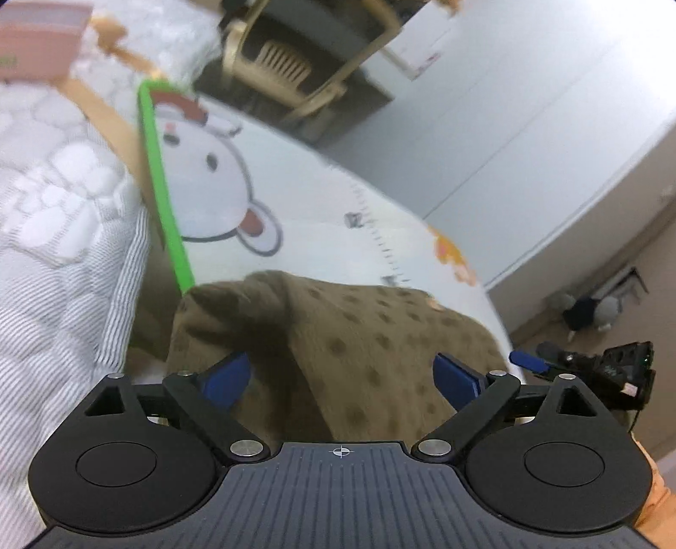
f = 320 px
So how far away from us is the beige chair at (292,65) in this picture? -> approx. 94 cm
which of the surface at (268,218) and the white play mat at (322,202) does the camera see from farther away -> the white play mat at (322,202)
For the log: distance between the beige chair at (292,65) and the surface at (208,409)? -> approx. 116 cm
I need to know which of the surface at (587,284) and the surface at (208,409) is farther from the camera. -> the surface at (587,284)
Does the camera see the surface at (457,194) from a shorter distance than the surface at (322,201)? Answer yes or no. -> no
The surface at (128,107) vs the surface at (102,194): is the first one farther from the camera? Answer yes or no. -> yes
